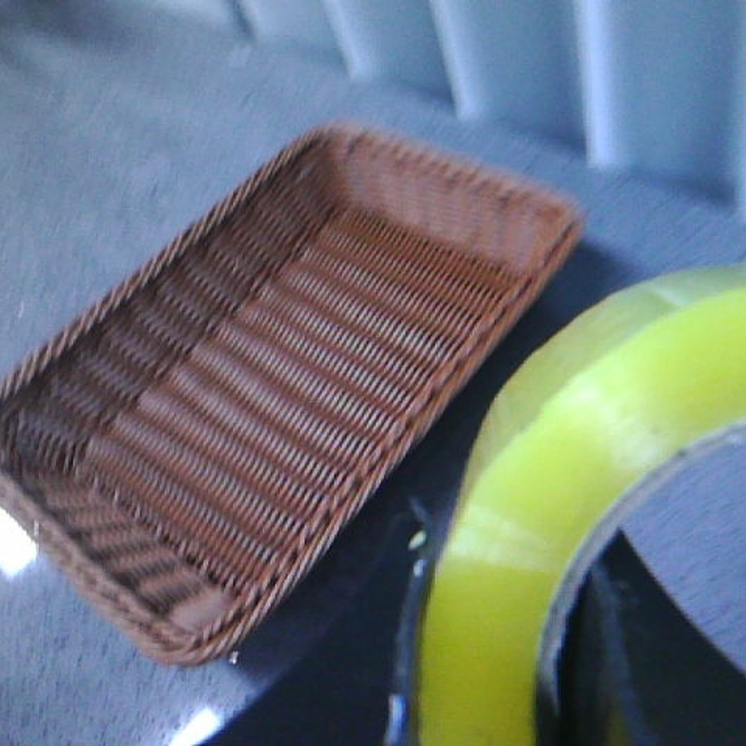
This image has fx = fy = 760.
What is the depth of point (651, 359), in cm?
7.8
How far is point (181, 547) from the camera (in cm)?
44.1
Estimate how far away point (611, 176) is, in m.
0.590
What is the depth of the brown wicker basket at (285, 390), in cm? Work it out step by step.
Physical size ≈ 34.3 cm
Opposite edges: (62, 568), (467, 163)
Apparent size = sqrt((467 - 62)^2 + (568 - 163)^2) = 573 px
Distance from the camera = focal length * physical size / apparent size = 760 * 34.3 / 573 = 45.5 cm
